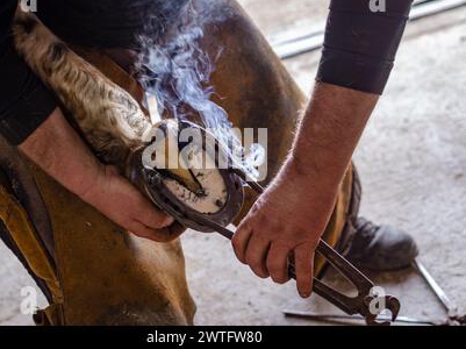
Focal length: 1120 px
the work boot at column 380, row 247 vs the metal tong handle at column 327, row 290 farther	the work boot
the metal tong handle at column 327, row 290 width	0.06 m
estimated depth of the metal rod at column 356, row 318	2.08 m
